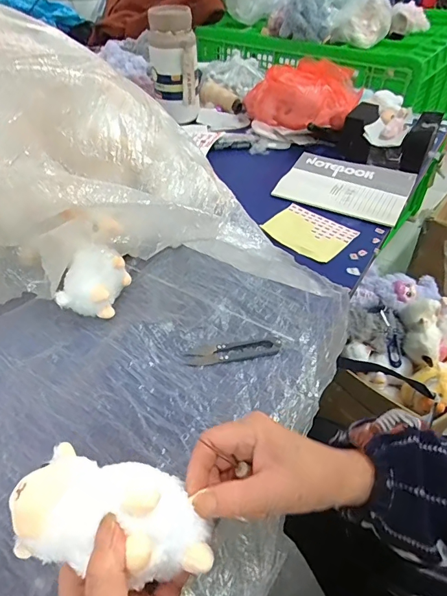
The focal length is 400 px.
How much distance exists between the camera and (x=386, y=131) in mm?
733

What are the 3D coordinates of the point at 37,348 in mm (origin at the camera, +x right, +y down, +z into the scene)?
(-203, 55, 441)

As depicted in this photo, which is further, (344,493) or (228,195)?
(228,195)

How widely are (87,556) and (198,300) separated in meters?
0.294

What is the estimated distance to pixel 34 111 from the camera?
0.492 m

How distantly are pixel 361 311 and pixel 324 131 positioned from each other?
365 millimetres

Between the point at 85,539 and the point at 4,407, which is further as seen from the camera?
the point at 4,407

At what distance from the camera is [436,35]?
1010mm

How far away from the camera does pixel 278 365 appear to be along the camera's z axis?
1.379ft

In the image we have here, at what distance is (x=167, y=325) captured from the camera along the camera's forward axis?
453 mm

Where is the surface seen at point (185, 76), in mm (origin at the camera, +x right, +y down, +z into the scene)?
(-75, -439, 802)

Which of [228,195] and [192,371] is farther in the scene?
[228,195]

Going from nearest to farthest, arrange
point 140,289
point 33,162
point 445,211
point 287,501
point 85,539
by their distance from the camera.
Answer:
point 85,539, point 287,501, point 33,162, point 140,289, point 445,211

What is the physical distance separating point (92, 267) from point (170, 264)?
0.121 m

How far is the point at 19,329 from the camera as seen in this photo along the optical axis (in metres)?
0.454

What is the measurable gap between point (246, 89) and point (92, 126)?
2.038ft

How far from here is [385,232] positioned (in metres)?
0.597

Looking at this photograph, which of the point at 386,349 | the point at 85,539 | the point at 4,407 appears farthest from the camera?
the point at 386,349

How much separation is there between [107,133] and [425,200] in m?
1.590

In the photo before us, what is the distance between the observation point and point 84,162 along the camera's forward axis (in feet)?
1.466

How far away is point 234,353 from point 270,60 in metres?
0.917

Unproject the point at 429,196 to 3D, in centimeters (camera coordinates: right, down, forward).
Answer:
(85.7, -42.1, 167.8)

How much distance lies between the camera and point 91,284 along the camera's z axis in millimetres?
438
